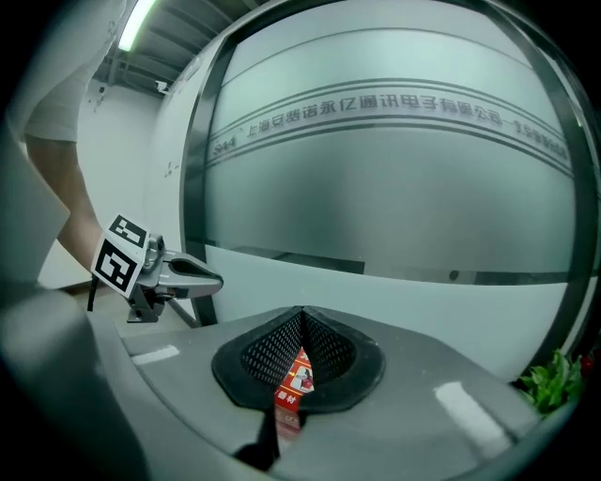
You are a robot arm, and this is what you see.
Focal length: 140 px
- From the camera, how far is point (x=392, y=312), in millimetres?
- 365 mm
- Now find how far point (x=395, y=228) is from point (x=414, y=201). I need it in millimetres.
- 91 mm
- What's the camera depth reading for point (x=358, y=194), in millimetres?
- 377 mm
